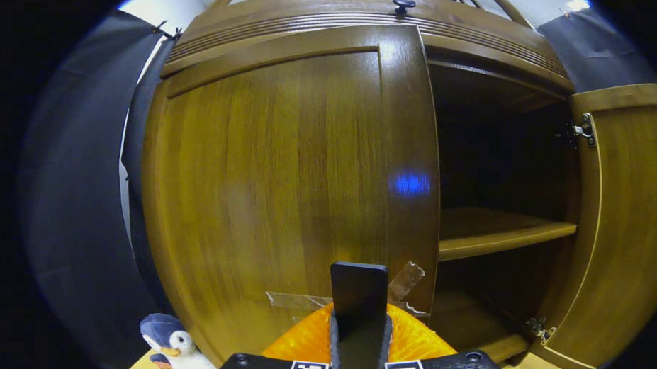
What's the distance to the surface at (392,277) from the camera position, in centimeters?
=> 13.5
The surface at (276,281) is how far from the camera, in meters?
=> 0.159
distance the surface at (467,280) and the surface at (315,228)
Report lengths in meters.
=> 0.557
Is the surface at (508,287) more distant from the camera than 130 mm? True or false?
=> True.
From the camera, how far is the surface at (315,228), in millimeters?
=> 151
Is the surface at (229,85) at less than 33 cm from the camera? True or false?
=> True.
